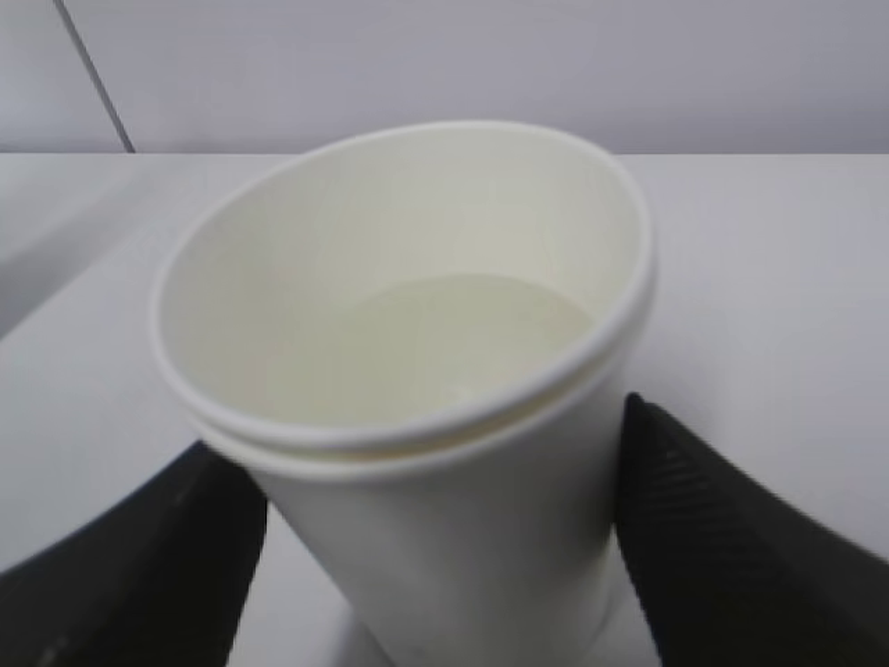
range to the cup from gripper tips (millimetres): 35
